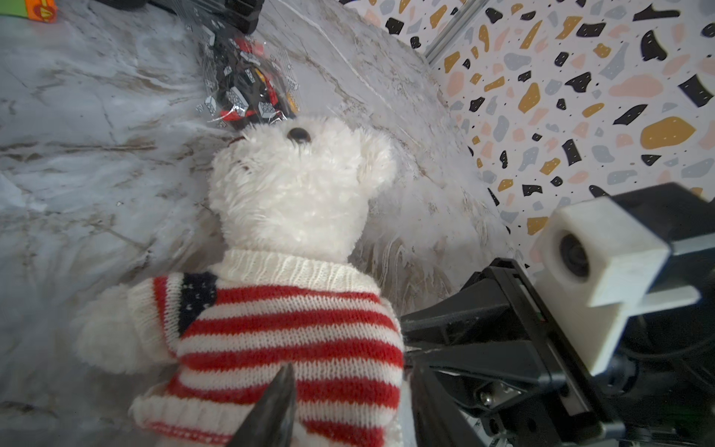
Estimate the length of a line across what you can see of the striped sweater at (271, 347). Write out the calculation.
Physical span ≈ 13.9 cm
Edge pixels: (143, 346), (403, 349)
Span in the image = √((403 − 143)² + (349 − 346)²) = 260 px
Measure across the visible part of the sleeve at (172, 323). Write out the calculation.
Physical span ≈ 4.6 cm
Edge pixels: (171, 274), (173, 361)
Span in the image = √((173 − 171)² + (361 − 274)²) = 87 px
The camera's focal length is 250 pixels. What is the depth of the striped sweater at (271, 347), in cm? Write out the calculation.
Depth = focal length × physical span / span in the image = 250 × 13.9 / 260 = 13.4 cm
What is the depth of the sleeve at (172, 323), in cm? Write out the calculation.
Depth = focal length × physical span / span in the image = 250 × 4.6 / 87 = 13.2 cm
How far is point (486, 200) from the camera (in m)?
0.60
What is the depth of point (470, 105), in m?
0.72
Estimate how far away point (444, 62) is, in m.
0.75
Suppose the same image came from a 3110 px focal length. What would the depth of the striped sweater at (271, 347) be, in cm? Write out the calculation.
Depth = focal length × physical span / span in the image = 3110 × 13.9 / 260 = 166.3 cm
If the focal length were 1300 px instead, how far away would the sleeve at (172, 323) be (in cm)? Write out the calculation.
Depth = focal length × physical span / span in the image = 1300 × 4.6 / 87 = 68.7 cm
